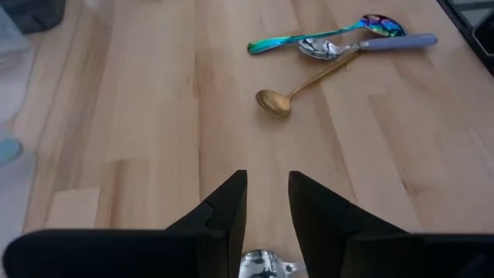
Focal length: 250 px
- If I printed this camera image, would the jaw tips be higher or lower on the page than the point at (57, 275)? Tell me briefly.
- The jaw tips are higher in the camera image.
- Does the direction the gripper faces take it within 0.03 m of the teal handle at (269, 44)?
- No
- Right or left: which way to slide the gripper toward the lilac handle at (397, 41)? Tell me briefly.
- Right.
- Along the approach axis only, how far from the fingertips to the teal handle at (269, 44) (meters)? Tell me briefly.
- About 0.225 m along the axis.
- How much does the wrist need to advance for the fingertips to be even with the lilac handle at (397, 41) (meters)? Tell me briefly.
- 0.220 m along the approach axis.
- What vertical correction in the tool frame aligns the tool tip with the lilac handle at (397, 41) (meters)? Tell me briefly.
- Roughly 0.067 m up.
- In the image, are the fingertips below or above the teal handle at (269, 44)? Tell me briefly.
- The fingertips appear below the teal handle at (269, 44) in the image.
